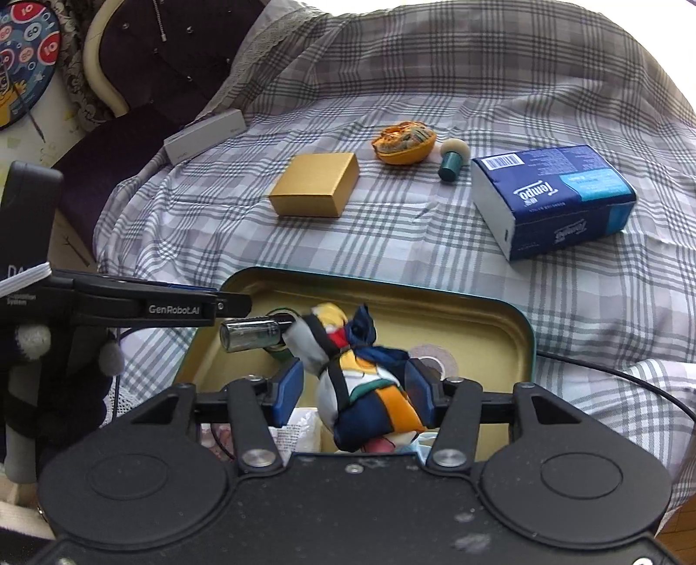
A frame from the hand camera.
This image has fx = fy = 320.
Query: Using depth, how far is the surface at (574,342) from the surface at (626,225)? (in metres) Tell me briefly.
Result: Around 0.172 meters.
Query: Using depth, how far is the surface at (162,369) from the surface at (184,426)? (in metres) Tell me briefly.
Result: Around 0.303 meters.
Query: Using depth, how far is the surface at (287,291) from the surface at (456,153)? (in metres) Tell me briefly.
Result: Around 0.260 meters.
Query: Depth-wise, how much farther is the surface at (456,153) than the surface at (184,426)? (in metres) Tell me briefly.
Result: I'd say 0.302 meters.
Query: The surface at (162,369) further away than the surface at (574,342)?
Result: Yep
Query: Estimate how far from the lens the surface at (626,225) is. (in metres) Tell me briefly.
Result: About 0.274 meters.
